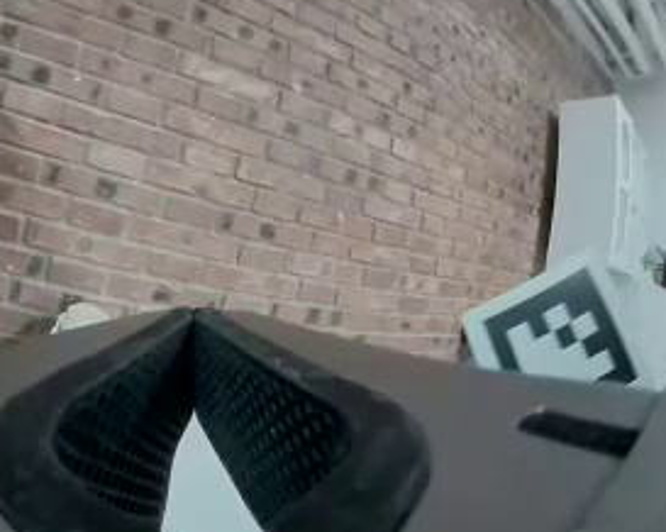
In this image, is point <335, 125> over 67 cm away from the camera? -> Yes
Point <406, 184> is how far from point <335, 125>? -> 28.4 cm
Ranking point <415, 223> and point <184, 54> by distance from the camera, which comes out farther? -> Point <415, 223>
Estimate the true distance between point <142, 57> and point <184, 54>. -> 8.6 cm
